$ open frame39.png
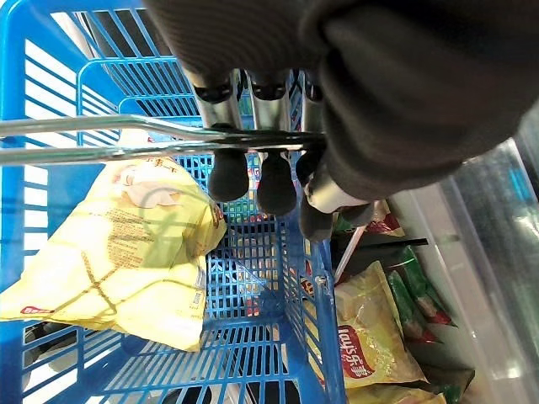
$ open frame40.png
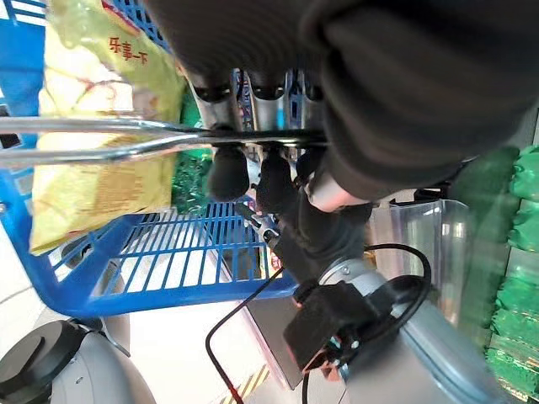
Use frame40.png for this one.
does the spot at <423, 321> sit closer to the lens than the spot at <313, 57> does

no

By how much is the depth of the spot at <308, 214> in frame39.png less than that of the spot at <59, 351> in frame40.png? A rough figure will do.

137 millimeters

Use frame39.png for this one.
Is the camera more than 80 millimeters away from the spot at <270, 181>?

yes

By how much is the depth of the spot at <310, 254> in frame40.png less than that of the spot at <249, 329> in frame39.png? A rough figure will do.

206 millimeters

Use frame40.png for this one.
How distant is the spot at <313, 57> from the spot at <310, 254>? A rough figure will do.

around 129 millimeters

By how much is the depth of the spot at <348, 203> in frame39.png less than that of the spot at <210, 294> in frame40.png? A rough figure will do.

181 millimeters

